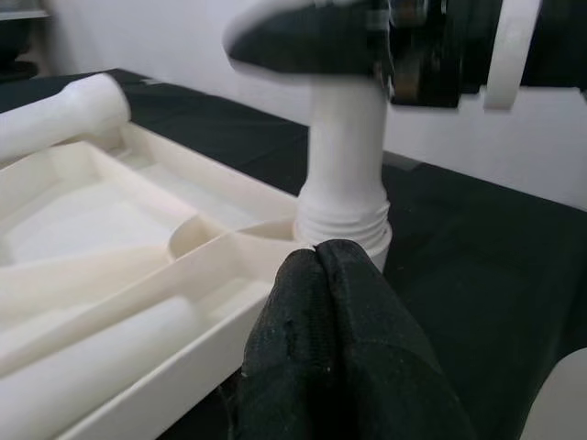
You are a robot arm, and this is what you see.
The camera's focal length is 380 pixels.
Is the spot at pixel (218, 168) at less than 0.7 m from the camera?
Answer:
Yes.
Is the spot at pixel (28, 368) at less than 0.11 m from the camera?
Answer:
No.
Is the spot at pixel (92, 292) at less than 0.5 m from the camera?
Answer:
Yes.
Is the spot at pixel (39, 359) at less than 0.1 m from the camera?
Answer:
No.
